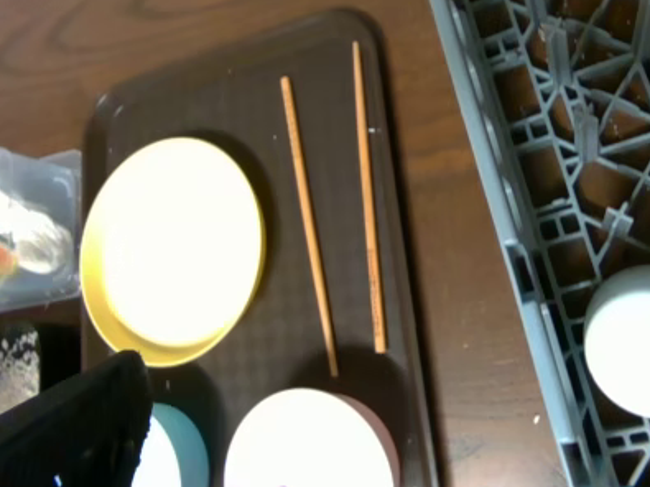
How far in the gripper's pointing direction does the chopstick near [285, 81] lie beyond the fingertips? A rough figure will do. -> 14 inches.
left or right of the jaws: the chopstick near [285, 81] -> Left.
